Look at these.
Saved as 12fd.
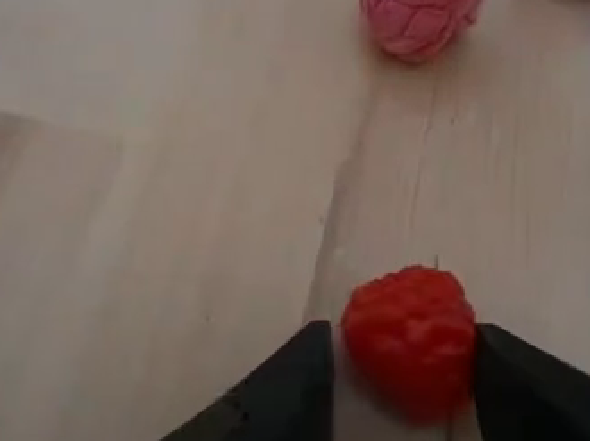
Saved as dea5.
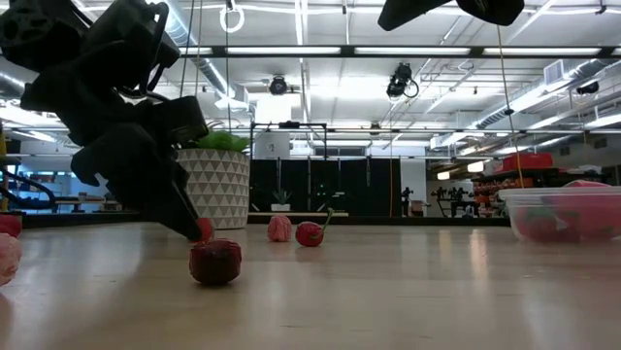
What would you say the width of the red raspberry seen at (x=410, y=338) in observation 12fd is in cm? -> about 2.3cm
